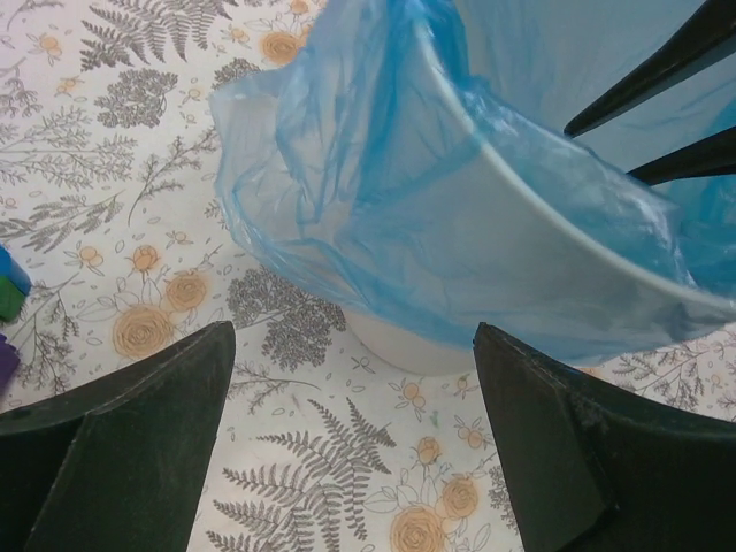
Compare the depth of pixel (465,300) and pixel (361,444); which is closer to the camera? -> pixel (465,300)
Give me the range from the camera to pixel (221,383). Give it in m. -> 0.138 meters
Could you check if pixel (275,293) is closer to the camera than 0.9 meters? Reply YES or NO. -> YES
